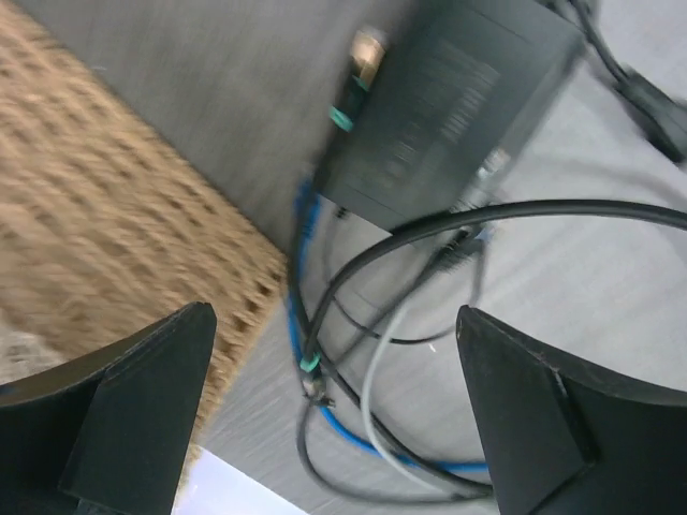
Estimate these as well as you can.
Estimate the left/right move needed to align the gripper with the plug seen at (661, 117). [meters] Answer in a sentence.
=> The side-to-side move that centers the gripper on the plug seen at (661, 117) is 0.139 meters to the right.
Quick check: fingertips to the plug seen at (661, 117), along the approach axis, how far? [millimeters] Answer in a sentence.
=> The fingertips would draw even with the plug seen at (661, 117) after a forward move of 77 millimeters.
